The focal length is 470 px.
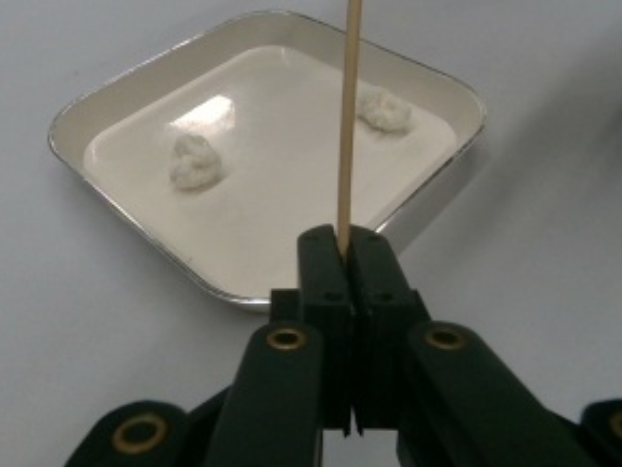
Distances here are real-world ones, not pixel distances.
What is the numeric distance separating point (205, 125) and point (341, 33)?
86mm

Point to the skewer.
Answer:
(349, 117)

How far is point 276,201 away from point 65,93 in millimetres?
144

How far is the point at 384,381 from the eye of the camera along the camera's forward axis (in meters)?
0.08

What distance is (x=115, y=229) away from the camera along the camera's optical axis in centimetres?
18.6

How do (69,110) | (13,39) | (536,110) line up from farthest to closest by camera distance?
(13,39)
(536,110)
(69,110)

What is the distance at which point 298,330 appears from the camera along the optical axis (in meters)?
0.07

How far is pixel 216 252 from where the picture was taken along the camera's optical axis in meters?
0.18

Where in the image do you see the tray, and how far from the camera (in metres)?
[158,74], 0.232 metres

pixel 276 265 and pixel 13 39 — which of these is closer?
pixel 276 265

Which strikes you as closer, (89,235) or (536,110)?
(89,235)

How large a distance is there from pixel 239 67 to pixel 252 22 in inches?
1.11

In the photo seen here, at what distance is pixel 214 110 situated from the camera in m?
0.23

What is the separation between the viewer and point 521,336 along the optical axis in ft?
0.51

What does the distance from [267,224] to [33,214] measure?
0.10 m

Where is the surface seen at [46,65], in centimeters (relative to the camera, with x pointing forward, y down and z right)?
(26.3, -9.7, -15.3)

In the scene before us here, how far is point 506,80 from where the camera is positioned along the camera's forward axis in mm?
249

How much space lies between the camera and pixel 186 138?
0.19m

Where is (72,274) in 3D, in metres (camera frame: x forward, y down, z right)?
(0.172, 0.015, -0.090)
